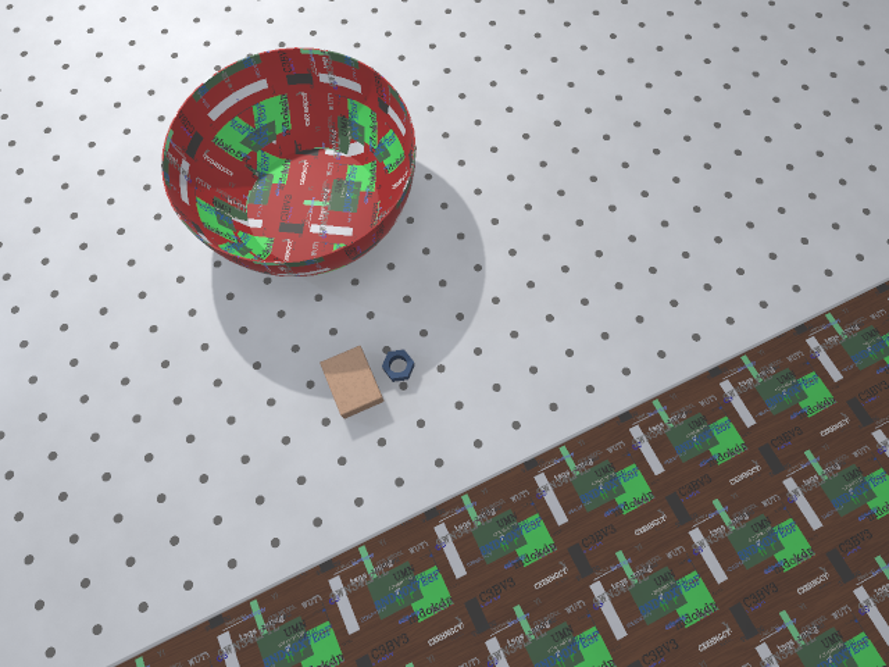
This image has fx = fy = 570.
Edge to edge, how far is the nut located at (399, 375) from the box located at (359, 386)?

about 0.010 m

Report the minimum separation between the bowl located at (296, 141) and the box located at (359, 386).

about 0.071 m

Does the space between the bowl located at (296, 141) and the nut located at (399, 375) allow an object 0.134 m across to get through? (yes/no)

no

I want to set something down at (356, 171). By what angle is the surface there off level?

about 1°

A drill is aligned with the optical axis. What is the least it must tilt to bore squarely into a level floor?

about 18°

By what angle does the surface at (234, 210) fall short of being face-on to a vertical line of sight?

about 49°

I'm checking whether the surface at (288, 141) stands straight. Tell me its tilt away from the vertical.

about 42°

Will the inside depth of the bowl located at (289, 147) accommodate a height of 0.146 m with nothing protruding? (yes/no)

no

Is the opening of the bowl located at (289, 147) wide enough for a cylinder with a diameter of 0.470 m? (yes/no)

no

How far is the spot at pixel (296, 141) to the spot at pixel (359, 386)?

about 0.276 m

